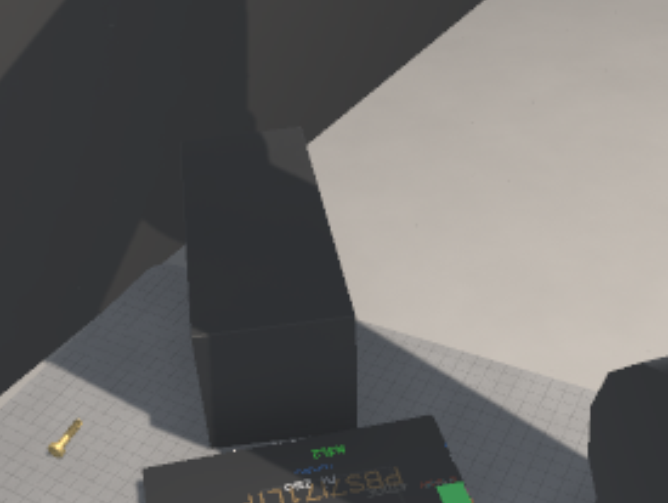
The surface at (304, 409) farther than the surface at (615, 467) by? In inches, please. Roughly is fine.
5
what depth is the box at (265, 292) at
In inches, please. Roughly is fine.
17
Less than 40 in between the lens and the surface at (256, 402)? Yes or no?
yes
How far away from the viewer does the surface at (217, 411) sit? In inches, please. Roughly is fine.
17
Work out how far the surface at (615, 467) is from the box at (265, 292). In inches, please. Roughly is fine.
7
Give me the range from the camera to the surface at (270, 287). In inches, please. Roughly is fine.
17
Please give distance of the surface at (338, 482) from the surface at (304, 348). In inches, please. Roughly is fine.
3
From where this photo was taken, how far away is the surface at (304, 348)? In inches, please. Roughly is fine.
17
